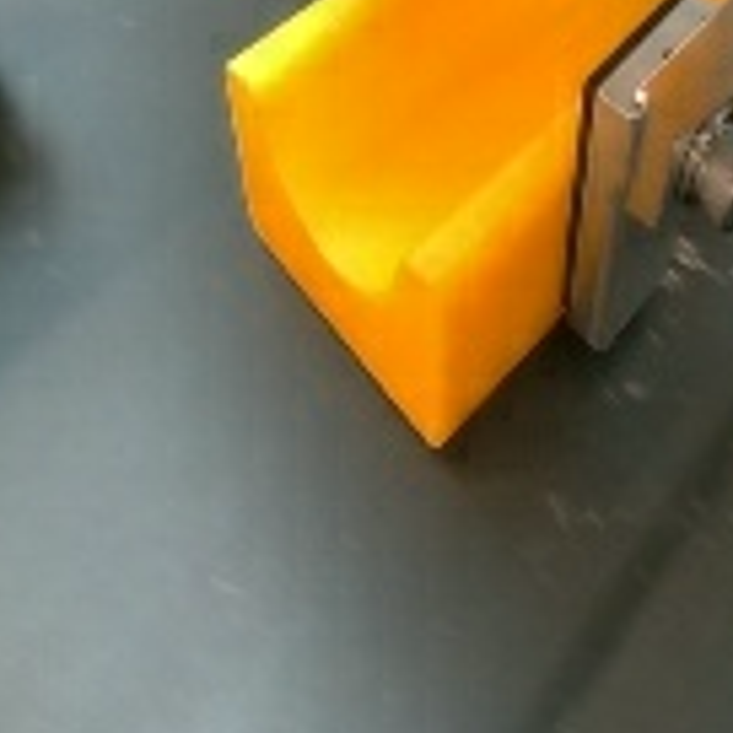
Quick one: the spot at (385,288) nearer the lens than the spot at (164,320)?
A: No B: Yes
B
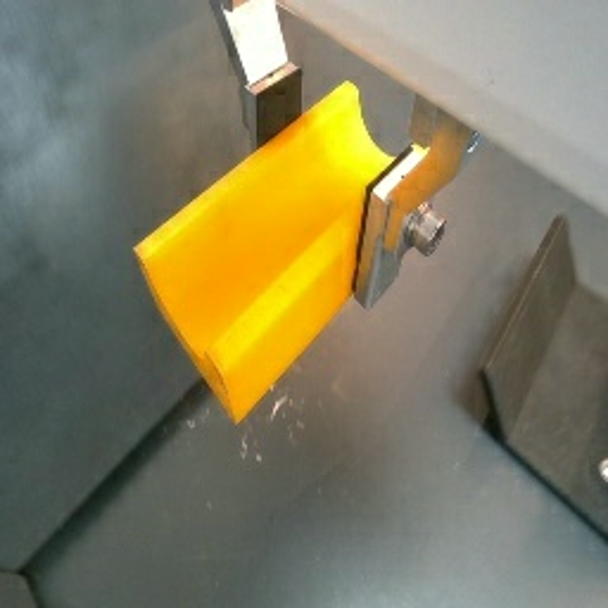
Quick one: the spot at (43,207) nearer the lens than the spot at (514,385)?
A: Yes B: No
A
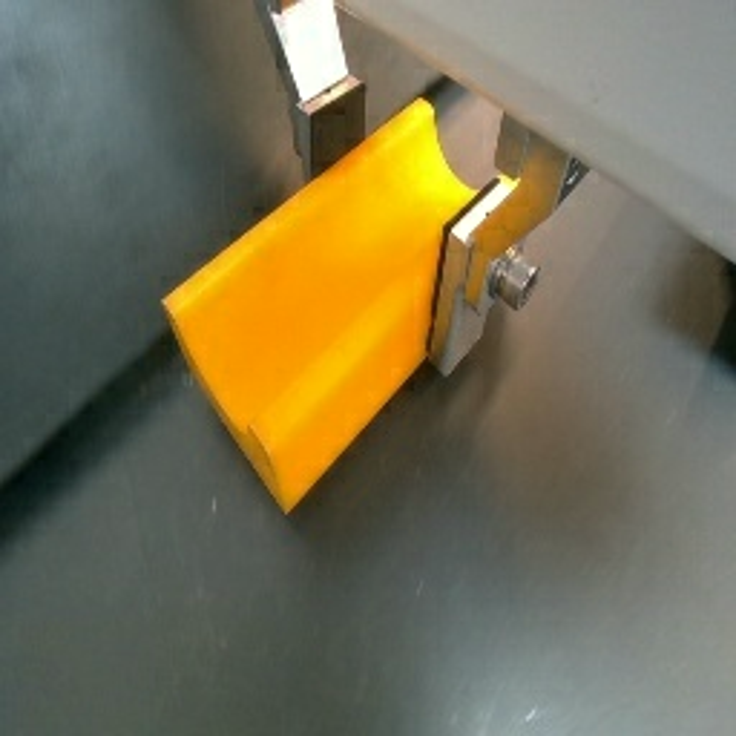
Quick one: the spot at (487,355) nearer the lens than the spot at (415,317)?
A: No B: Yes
A
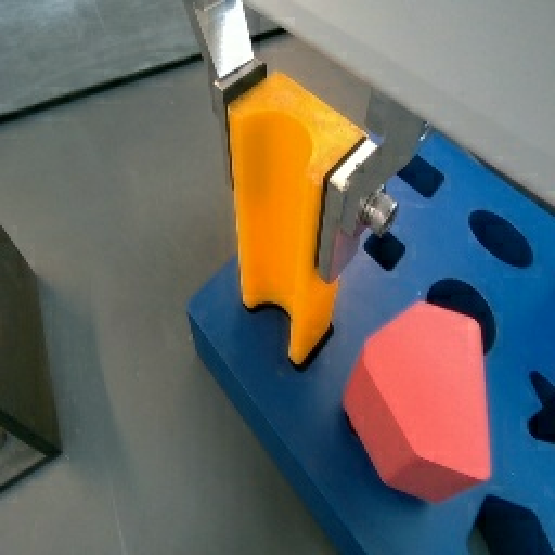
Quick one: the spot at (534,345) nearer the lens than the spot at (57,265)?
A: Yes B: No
A
